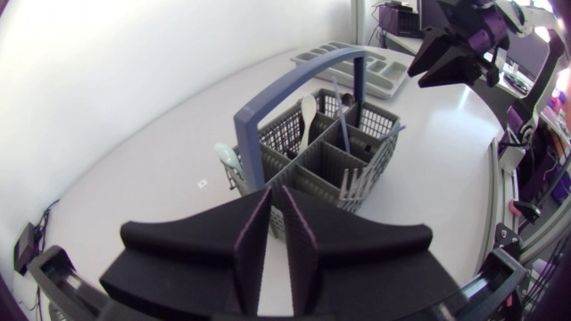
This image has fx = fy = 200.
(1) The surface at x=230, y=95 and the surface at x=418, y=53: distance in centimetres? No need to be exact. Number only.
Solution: 53
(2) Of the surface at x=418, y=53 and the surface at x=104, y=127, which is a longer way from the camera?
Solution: surface at x=104, y=127
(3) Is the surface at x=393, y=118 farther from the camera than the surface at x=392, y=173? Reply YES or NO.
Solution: NO.
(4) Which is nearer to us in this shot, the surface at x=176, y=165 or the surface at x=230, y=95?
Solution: surface at x=176, y=165
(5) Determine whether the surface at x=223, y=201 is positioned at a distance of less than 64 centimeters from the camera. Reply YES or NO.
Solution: YES.
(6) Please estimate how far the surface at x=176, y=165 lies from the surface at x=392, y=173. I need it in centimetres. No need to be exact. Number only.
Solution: 45
